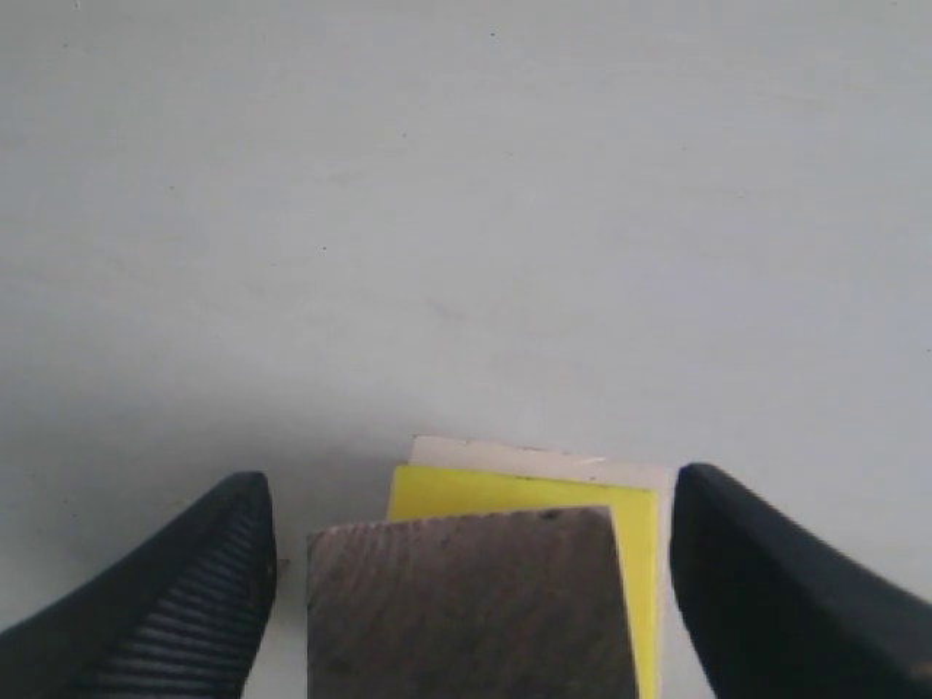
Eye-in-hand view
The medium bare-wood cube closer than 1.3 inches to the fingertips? yes
